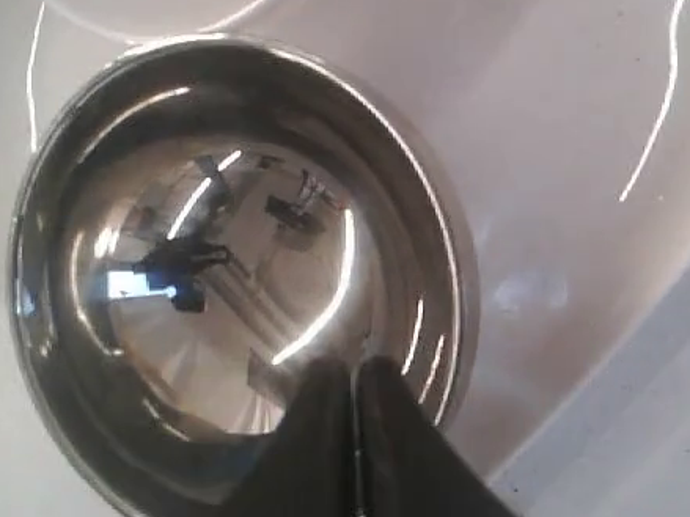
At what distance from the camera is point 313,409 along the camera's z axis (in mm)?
114

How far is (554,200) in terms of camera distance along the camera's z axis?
0.204 meters

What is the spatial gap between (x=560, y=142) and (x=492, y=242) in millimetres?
31

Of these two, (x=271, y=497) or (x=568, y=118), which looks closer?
(x=271, y=497)

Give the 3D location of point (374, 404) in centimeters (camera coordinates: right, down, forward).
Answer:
(0.4, 2.0, 10.9)

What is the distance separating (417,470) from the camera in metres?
0.089

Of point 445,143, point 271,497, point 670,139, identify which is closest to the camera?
point 271,497

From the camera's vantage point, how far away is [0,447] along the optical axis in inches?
10.83

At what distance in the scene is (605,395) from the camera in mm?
202

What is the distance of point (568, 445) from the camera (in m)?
0.205

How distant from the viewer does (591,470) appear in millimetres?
203

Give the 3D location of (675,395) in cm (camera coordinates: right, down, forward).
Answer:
(8.3, 3.4, 19.6)

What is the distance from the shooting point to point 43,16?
264 mm

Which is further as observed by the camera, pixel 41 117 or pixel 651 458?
pixel 41 117

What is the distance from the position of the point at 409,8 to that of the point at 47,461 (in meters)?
0.191

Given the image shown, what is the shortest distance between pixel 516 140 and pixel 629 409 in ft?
0.248

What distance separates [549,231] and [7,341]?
0.190 metres

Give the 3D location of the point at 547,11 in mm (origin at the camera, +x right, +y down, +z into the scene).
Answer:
(53, -65, 205)

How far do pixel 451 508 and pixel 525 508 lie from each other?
0.453 feet

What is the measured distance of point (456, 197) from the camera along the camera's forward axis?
0.701ft

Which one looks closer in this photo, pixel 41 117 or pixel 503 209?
pixel 503 209

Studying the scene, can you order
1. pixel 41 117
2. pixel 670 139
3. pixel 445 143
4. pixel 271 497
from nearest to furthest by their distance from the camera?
1. pixel 271 497
2. pixel 670 139
3. pixel 445 143
4. pixel 41 117

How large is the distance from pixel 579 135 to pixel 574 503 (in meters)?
0.096
